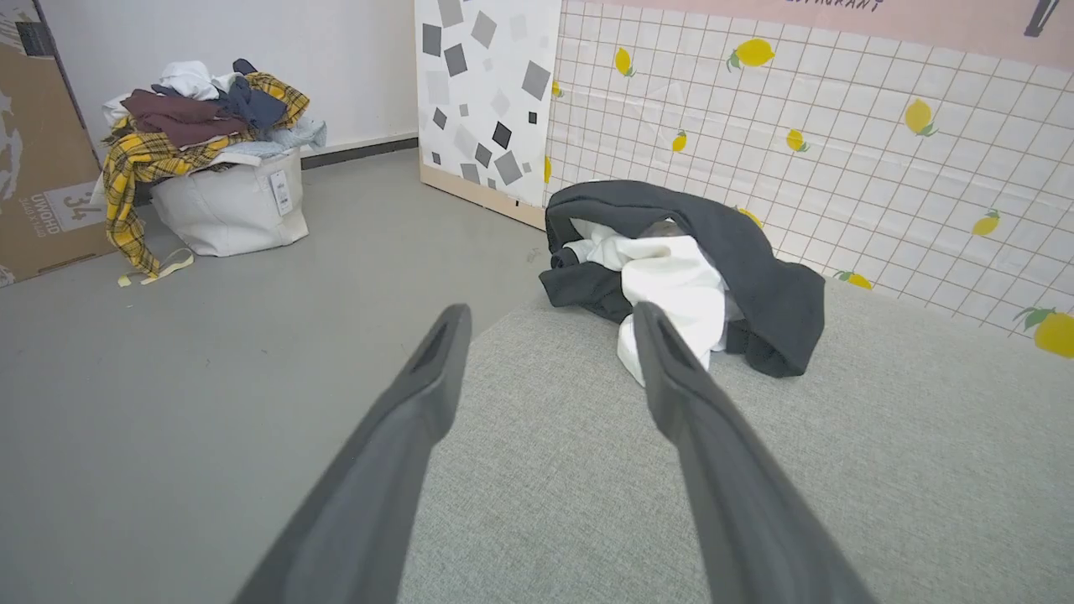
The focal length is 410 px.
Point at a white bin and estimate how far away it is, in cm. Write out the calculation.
Pixel: (226, 206)
Edges: (224, 171), (243, 252)
Span in the image = √((243 − 224)² + (252 − 171)²) = 83 px
True span ≈ 22.5 cm
Distance from the camera = focal length × true span ÷ span in the image = 410 × 22.5 ÷ 83 = 111.1 cm
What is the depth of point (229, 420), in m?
0.70
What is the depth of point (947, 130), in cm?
70.3
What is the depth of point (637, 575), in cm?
19.9
